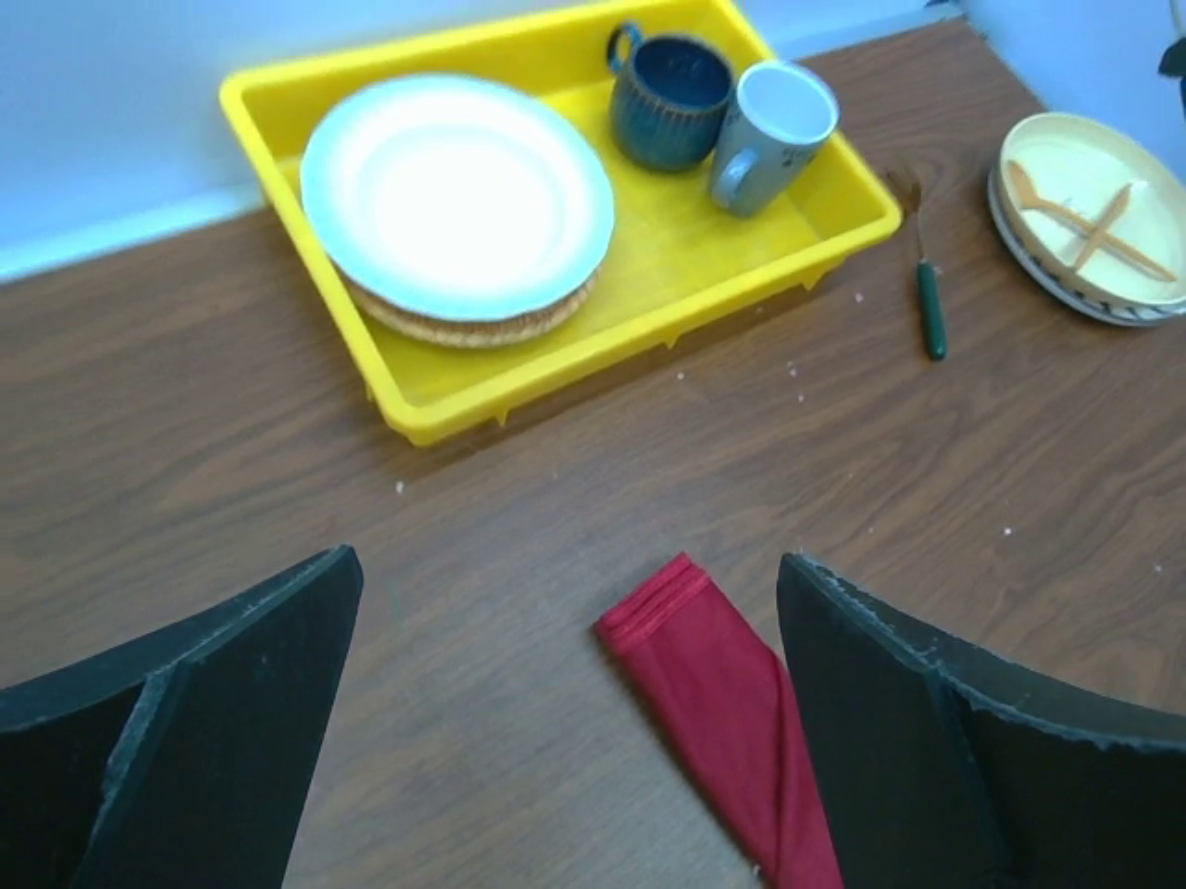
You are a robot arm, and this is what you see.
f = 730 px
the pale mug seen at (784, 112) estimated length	10.3 centimetres.
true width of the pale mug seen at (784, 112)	6.0 centimetres.
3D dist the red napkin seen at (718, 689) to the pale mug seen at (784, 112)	37.3 centimetres.
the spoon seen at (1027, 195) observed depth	60.1 centimetres.
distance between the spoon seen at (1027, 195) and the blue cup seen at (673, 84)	32.1 centimetres.
